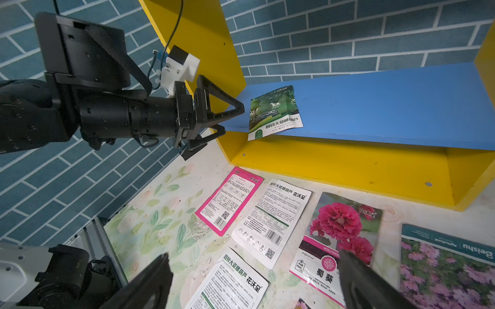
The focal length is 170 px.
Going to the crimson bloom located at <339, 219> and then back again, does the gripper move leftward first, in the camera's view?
No
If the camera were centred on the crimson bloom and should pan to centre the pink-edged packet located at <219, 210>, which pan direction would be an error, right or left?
Right
